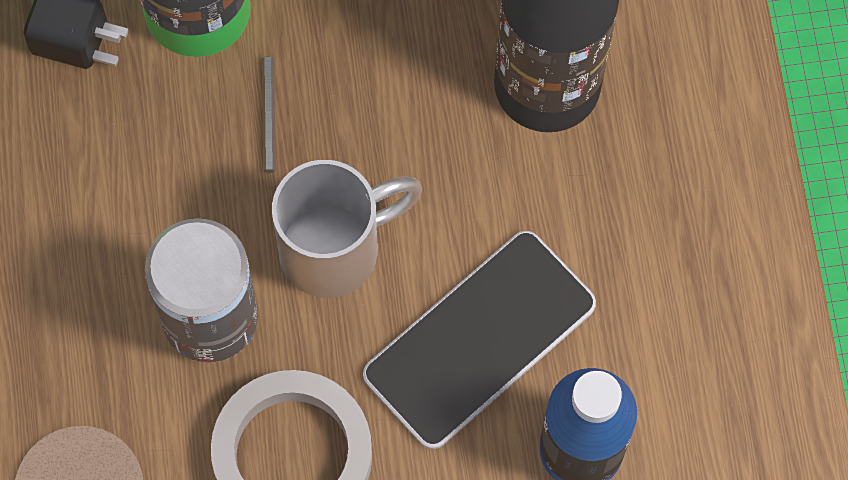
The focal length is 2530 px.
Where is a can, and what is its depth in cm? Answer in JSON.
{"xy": [202, 289], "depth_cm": 161.2}
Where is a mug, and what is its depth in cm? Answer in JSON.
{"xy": [333, 223], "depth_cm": 175.0}
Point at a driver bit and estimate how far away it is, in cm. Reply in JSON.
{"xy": [268, 115], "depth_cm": 176.9}
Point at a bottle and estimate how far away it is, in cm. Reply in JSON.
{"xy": [587, 426], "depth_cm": 158.1}
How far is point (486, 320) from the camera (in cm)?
172.5
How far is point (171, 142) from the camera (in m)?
1.771
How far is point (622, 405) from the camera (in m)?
1.588
